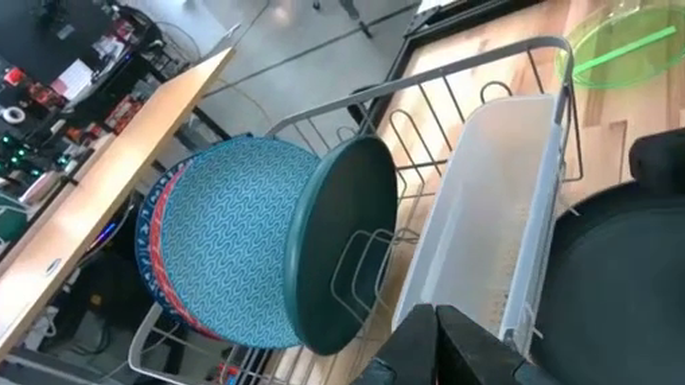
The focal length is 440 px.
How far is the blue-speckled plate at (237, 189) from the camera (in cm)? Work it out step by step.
Real size ≈ 19.5 cm
Edge pixels: (225, 337), (246, 138)
Size in pixels = √((246 − 225)² + (337 − 138)²) = 200 px
Depth = focal length × real size ÷ size in pixels = 440 × 19.5 ÷ 200 = 42.9 cm
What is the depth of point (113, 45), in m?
2.41
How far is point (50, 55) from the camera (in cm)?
224.5
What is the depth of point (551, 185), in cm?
25.4
